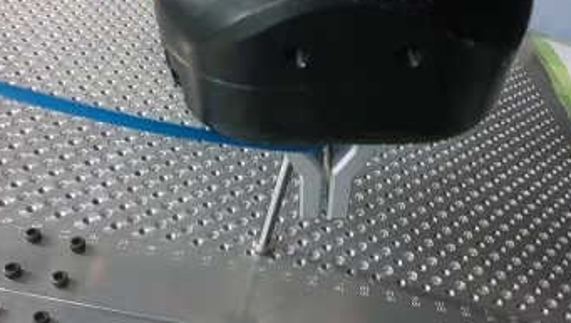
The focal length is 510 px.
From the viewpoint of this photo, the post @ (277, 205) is 14.2 in away.
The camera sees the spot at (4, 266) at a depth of 12.9 in.
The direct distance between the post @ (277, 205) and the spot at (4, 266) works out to 7.2 in.
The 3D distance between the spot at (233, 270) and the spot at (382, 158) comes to 8.5 in.
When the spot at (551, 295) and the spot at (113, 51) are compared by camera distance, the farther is the spot at (113, 51).
